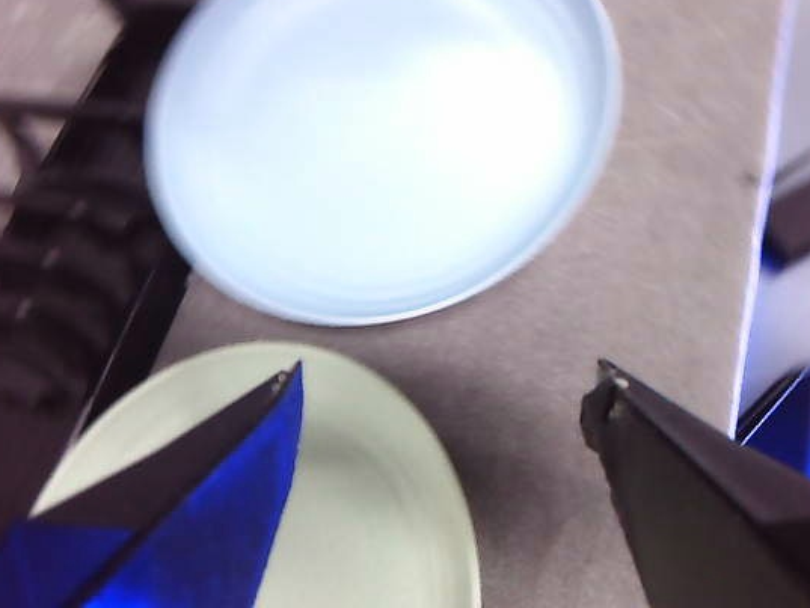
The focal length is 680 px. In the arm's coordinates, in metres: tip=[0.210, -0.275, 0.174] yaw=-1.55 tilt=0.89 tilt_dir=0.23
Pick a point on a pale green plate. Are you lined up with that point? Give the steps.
Pale green plate: at (374, 533)
Where the gripper would land if lowered vertically: (558, 510)
Gap right in the image ≈ -0.076 m
Gap up in the image ≈ -0.005 m
Image right, in the arm's axes = (cos(yaw), sin(yaw)) = (cos(-1.55), sin(-1.55)) = (0.021, -1.000)
Image up, in the arm's axes = (-sin(yaw), cos(yaw)) = (1.000, 0.021)
Move = gap right * image right + gap up * image up = -0.076 * (0.021, -1.000) + (-0.005) * (1.000, 0.021) = (-0.007, 0.076) m
New position = tip + move = (0.210, -0.275) + (-0.007, 0.076) = (0.203, -0.199) m
Distance to move = sqrt((-0.007)^2 + 0.076^2) = 0.076 m
Lined up (within 0.02 m)? 0.076 >= 0.02, so no
